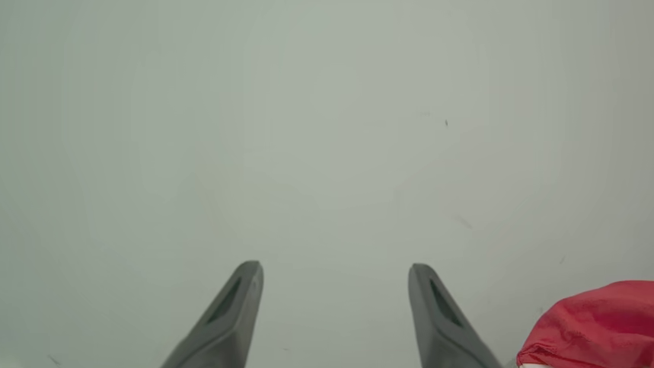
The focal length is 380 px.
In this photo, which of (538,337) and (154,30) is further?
(154,30)

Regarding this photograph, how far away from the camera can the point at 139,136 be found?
26.78 inches

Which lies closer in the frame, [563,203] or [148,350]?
[563,203]

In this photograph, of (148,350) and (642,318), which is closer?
(642,318)

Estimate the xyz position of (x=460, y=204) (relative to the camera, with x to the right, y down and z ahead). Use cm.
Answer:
(22.0, 3.4, 60.9)

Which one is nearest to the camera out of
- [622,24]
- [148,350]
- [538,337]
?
[538,337]

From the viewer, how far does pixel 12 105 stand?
0.709 metres

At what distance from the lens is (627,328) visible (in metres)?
0.287

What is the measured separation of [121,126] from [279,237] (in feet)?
1.098

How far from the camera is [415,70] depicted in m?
0.594

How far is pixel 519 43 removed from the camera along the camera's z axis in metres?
0.565

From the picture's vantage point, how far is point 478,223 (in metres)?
0.608

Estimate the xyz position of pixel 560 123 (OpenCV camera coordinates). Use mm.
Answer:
(353, -91, 568)

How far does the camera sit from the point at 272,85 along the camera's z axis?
2.075 ft

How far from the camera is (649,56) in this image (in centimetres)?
53.6

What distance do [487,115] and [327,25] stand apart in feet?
0.914

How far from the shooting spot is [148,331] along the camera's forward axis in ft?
2.426

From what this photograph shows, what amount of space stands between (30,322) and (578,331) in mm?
1019

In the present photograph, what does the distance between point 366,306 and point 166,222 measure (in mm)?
403

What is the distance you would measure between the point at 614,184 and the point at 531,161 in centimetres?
13.5

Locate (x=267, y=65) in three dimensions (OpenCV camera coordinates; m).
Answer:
(-0.094, -0.183, 0.628)

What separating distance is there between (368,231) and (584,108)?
377mm

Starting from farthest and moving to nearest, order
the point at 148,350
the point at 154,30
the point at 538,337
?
the point at 148,350 > the point at 154,30 > the point at 538,337
